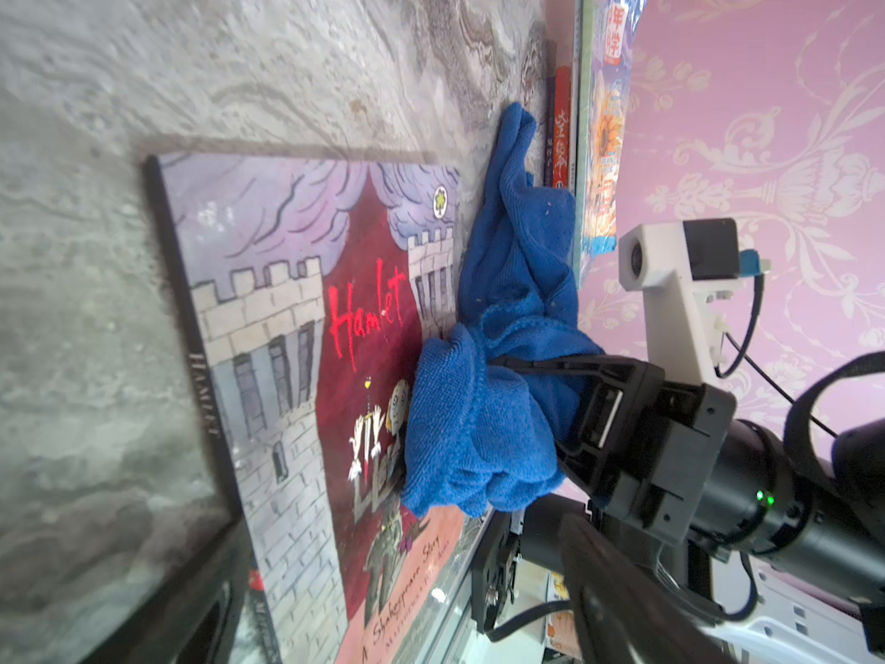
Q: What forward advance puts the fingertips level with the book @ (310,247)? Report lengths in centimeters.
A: 4.9 centimeters.
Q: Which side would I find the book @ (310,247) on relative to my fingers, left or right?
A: Left.
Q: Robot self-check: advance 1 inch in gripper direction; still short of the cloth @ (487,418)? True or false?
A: True.
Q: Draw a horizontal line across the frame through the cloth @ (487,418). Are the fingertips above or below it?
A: Below.
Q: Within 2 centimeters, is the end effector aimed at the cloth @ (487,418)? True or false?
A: False.
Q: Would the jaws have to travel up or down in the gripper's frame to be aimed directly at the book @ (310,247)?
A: Up.
